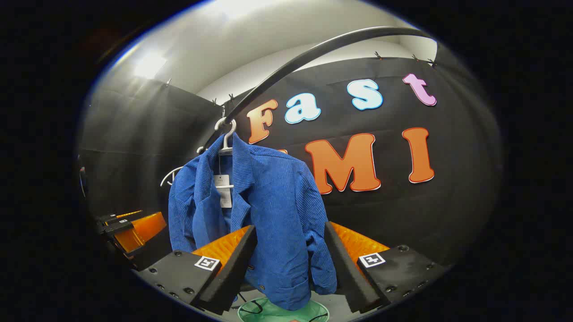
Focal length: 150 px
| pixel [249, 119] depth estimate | 104.7 cm |
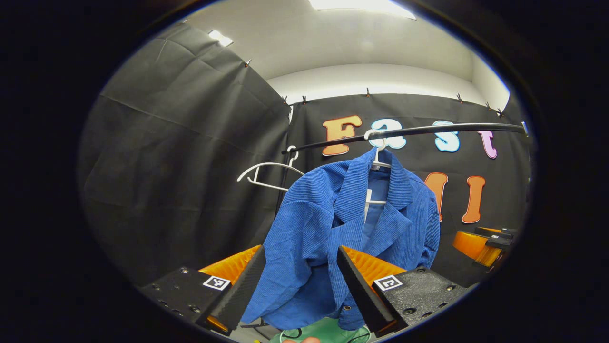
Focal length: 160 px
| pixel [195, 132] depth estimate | 51.9 cm |
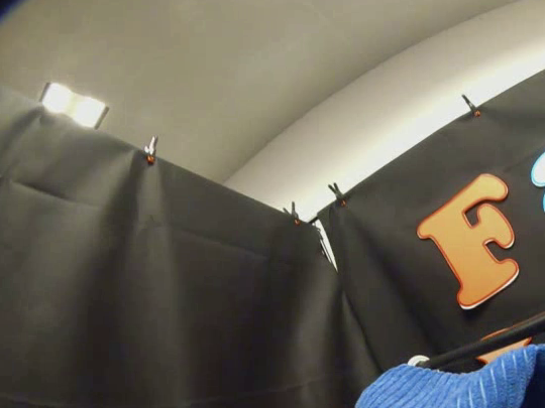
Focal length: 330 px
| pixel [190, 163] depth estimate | 256.0 cm |
